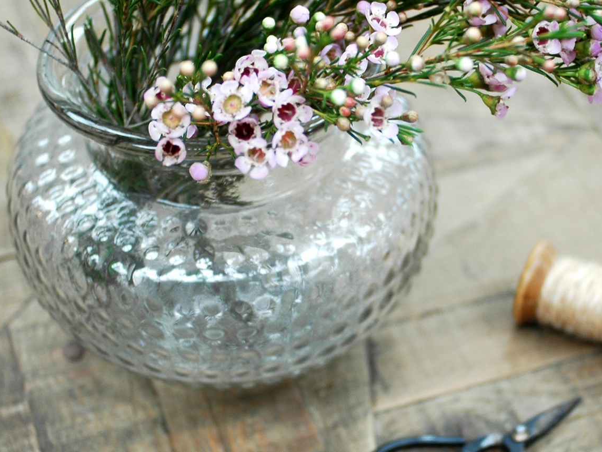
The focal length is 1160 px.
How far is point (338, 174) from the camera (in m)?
0.431
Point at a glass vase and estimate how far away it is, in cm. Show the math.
Pixel: (210, 245)
Edge pixels: (11, 220), (418, 267)
Size in the image = √((418 − 11)² + (267 − 220)²) = 410 px
True size ≈ 14.7 cm
Distance = focal length × true size / size in the image = 1160 × 14.7 / 410 = 41.6 cm
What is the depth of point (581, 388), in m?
0.489
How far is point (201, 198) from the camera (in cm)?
40.7
